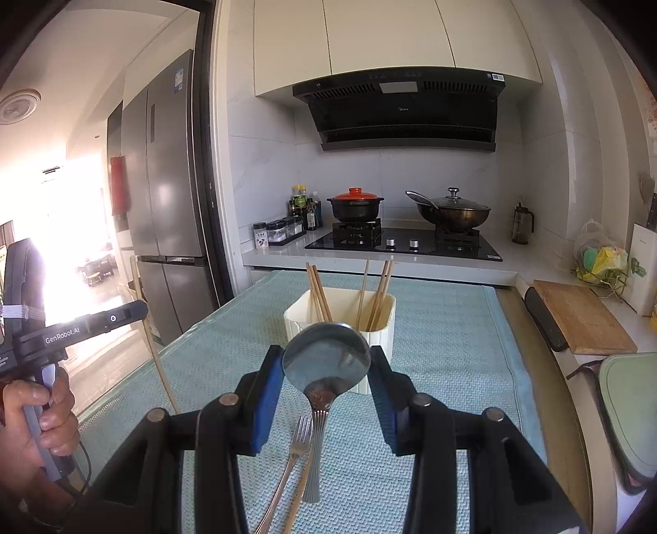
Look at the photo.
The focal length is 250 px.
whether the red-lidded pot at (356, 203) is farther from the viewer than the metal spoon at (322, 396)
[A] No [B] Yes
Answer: B
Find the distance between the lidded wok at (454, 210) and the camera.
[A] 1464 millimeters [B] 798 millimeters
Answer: B
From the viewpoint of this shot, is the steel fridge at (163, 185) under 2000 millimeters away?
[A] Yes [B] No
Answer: A
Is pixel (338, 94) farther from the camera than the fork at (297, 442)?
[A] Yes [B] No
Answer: A
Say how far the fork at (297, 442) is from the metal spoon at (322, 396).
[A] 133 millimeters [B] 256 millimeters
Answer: B
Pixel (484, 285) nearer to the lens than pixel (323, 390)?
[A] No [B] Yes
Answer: A
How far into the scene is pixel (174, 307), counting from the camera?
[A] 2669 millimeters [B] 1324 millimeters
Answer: B
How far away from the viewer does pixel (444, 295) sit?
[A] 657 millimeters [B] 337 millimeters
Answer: A
